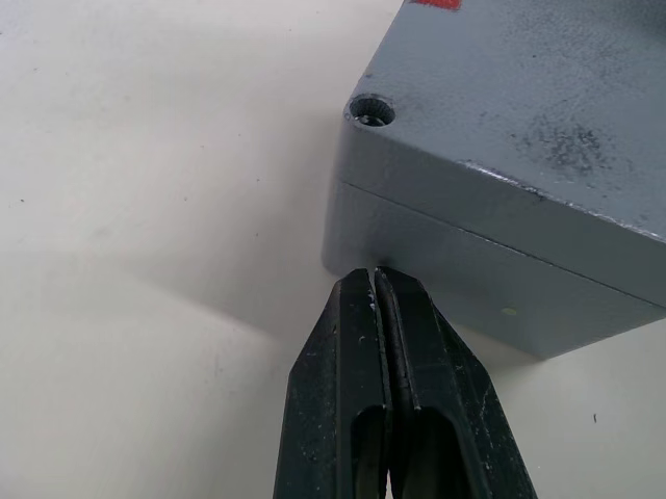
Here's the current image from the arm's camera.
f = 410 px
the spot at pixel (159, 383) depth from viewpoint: 9.2 cm
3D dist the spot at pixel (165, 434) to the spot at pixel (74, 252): 5.4 cm
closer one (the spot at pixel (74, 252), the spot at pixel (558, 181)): the spot at pixel (558, 181)
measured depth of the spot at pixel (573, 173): 6.3 cm
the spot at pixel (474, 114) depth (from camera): 6.7 cm
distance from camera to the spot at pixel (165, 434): 8.7 cm
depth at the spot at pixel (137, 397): 9.0 cm
